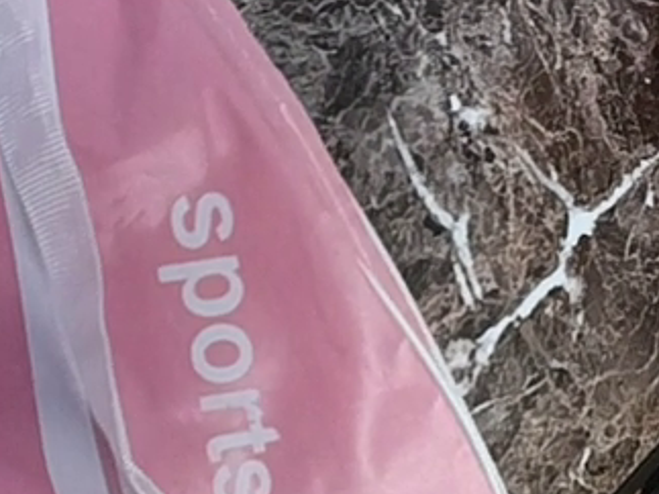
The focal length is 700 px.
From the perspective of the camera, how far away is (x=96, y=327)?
154mm

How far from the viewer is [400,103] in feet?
0.76

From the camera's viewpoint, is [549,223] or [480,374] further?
[549,223]

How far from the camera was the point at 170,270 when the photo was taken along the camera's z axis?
0.16 m

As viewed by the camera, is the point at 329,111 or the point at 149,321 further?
the point at 329,111

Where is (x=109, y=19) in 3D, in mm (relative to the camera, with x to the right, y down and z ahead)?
(-56, -58, 167)

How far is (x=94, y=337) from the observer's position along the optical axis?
15.4cm

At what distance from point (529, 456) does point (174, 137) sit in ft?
0.57

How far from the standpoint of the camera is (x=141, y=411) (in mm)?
157

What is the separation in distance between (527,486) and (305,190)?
142 millimetres

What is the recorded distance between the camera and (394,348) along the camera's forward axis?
0.20m

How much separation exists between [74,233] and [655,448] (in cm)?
26.7

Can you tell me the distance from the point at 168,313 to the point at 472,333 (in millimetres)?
116

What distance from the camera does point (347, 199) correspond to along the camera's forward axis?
21.2cm

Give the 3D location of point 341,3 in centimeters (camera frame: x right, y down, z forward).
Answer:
(0.5, -8.1, 22.4)

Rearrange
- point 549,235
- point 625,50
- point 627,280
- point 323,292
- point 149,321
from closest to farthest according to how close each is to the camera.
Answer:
point 149,321 → point 323,292 → point 549,235 → point 627,280 → point 625,50

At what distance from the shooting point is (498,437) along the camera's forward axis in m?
0.24

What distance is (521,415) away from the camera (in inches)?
9.70

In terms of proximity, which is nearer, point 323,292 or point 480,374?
point 323,292

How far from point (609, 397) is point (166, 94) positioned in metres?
0.21

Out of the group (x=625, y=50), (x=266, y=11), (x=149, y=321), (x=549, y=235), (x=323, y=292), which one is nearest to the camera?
(x=149, y=321)

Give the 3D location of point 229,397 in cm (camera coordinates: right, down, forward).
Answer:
(-2.4, 3.6, 16.5)

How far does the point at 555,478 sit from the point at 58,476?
0.19m
